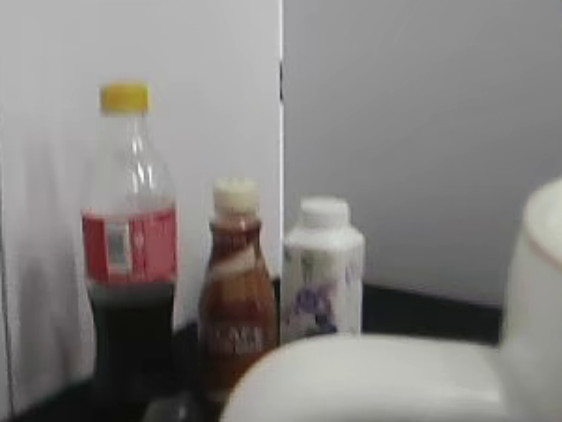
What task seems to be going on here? The robot or gripper may be getting ready to pick up one of the items in front of it, though it isn't holding any of them yet.
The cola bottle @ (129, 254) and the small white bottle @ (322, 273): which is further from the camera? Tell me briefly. Farther: the small white bottle
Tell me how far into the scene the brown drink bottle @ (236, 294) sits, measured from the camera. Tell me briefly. About 0.634 m from the camera.
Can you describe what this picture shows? A slightly blurry view shows three bottles standing side by side on a dark surface against pale grey panels, with a smooth white shape in the lower right foreground.
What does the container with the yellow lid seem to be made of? It seems to be made of clear plastic.
